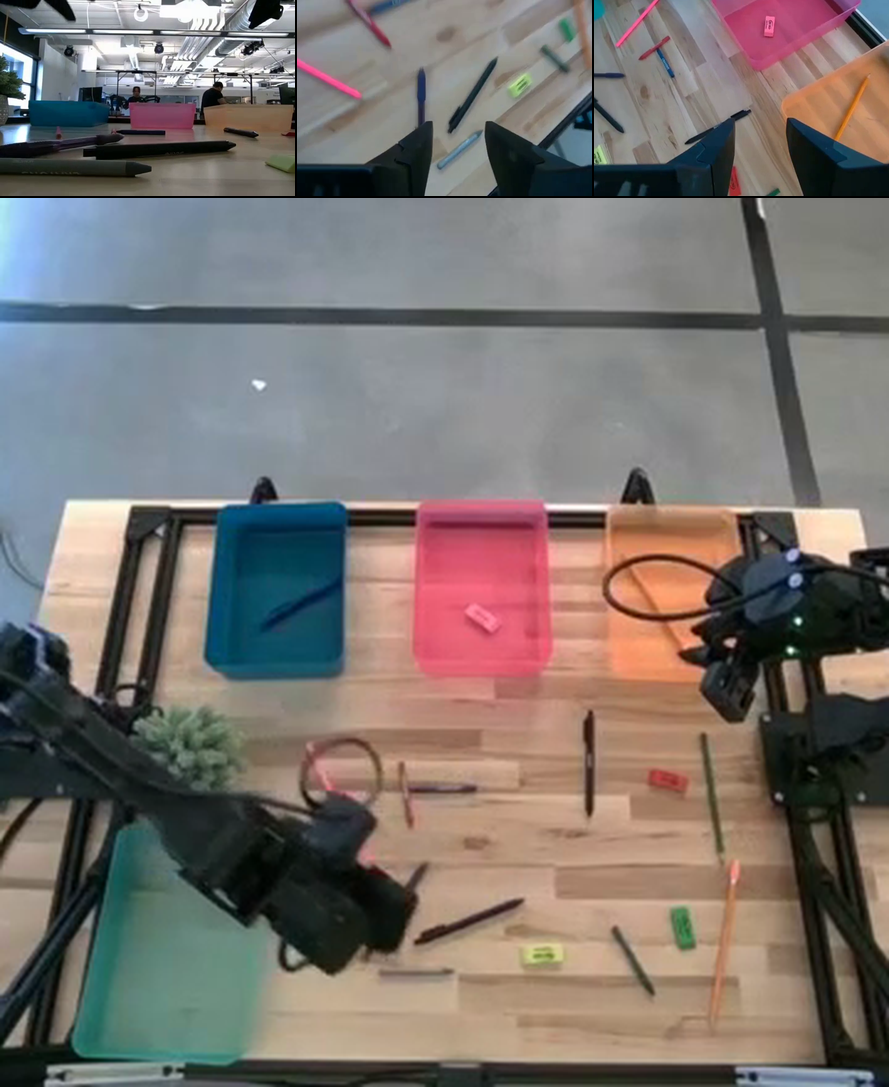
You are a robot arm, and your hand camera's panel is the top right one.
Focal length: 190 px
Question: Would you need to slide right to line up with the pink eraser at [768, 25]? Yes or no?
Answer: yes

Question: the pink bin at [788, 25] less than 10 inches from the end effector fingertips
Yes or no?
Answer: no

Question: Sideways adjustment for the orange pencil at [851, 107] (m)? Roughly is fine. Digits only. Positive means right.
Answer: 0.20

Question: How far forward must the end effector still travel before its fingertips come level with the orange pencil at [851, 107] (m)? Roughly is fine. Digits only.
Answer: 0.23

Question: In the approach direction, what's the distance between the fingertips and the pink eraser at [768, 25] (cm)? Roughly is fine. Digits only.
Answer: 36

